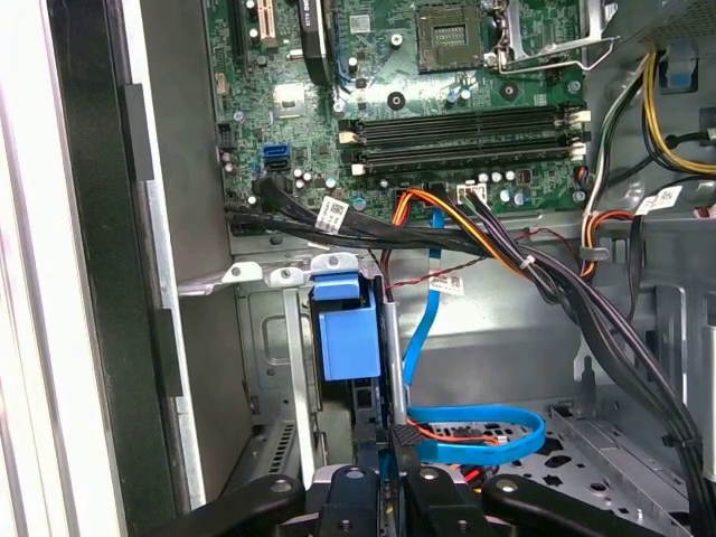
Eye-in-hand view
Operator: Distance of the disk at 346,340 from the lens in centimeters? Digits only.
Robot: 16.7
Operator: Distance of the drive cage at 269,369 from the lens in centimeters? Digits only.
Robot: 32.4
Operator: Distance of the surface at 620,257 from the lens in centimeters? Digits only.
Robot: 26.4
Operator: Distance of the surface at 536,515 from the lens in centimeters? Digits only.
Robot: 9.4
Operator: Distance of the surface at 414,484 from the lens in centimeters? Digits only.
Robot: 10.6
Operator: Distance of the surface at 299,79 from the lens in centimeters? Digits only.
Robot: 29.4
